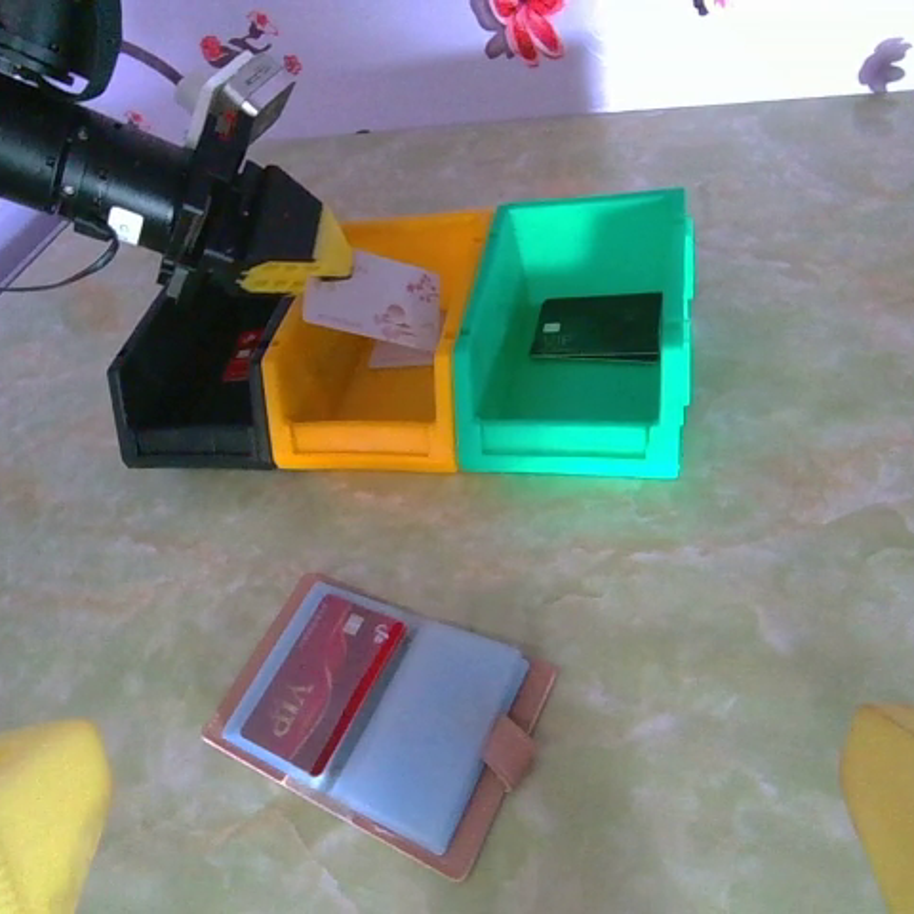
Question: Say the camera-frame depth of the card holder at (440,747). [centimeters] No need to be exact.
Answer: around 34 centimeters

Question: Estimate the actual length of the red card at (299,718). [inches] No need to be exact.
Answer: around 3 inches

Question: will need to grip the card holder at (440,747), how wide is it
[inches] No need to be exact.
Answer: around 4 inches

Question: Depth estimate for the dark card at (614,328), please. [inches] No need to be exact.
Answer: around 19 inches

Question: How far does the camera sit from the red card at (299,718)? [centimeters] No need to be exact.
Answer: around 37 centimeters

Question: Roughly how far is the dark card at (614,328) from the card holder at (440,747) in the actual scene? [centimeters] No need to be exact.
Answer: around 29 centimeters

